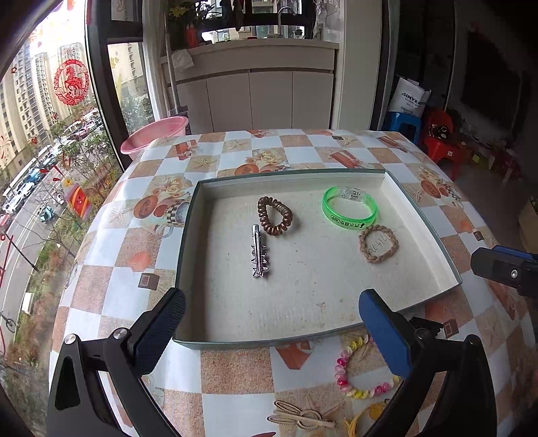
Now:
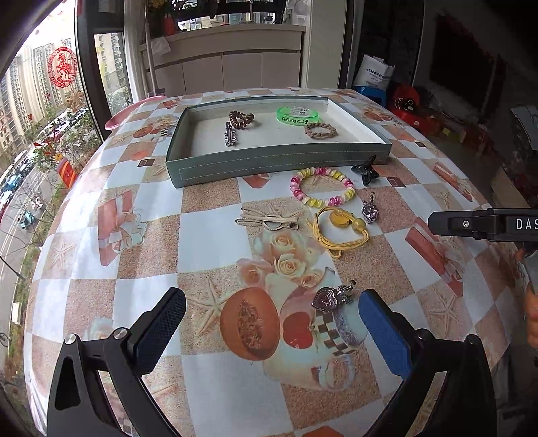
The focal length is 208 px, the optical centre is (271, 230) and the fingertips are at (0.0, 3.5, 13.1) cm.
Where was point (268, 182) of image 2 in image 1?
[309, 359]
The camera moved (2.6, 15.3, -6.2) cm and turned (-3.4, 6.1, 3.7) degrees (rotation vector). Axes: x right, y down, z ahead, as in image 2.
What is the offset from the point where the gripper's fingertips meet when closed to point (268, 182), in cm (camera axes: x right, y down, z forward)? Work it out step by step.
Match in image 1: (309, 359)
Lens distortion: too large to triangulate
Depth by eye ≈ 22.5 cm
Right of the camera = (x - centre x) · depth / focal length = (268 - 271) · 22.5 / 208 = -0.3 cm
Down from the camera = (y - centre y) · depth / focal length = (182 - 230) · 22.5 / 208 = -5.2 cm
From the fingertips = (right, down, depth) - fingertips = (-0.3, -5.2, 22.5) - (0.0, 3.5, 13.1) = (-0.3, -8.7, 9.4) cm
Between the fingers? no
